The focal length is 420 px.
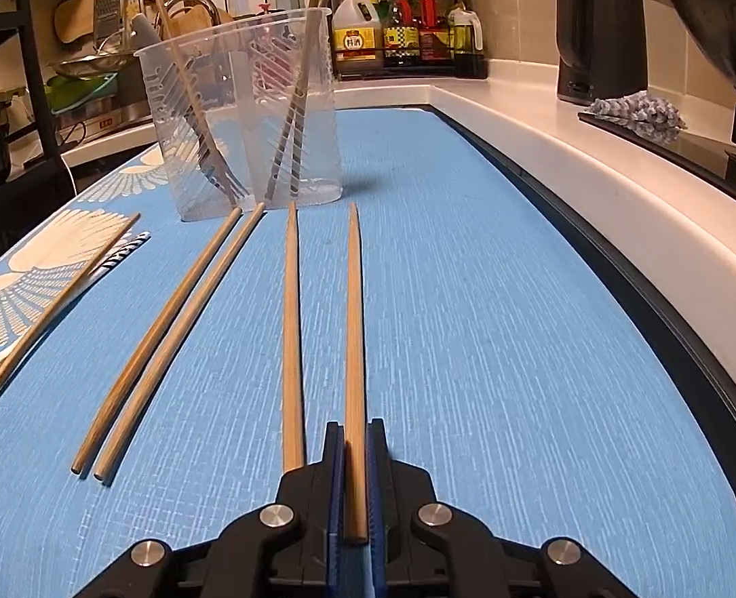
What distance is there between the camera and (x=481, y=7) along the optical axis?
2.927 feet

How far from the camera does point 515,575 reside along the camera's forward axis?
0.201 ft

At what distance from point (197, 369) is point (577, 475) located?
150 millimetres

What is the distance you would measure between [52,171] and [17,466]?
870 millimetres

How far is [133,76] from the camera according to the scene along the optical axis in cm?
106.7

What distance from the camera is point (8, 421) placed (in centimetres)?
13.6

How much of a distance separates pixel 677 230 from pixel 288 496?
0.18 meters

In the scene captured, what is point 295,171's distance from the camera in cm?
31.0

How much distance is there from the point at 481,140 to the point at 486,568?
1.504 feet

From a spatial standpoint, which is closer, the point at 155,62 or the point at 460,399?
the point at 460,399

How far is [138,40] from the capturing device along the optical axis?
0.25 meters

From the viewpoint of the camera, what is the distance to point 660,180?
0.627 ft

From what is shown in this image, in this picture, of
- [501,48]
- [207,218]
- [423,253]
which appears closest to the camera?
[423,253]

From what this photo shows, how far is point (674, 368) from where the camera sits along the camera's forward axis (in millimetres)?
142

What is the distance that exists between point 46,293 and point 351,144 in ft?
1.25

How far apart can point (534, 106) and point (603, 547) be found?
0.51 metres

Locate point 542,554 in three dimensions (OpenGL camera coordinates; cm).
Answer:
(3.3, -4.7, -6.2)

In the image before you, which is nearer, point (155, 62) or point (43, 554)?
point (43, 554)

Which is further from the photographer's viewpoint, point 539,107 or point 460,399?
point 539,107

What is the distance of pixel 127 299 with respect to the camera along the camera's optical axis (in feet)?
0.72

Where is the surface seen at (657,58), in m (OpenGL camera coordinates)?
(0.615, 0.527, -0.612)

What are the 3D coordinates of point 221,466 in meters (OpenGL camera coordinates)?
(-0.048, -0.054, -0.121)

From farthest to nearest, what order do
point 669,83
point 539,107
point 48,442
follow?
point 669,83 > point 539,107 > point 48,442
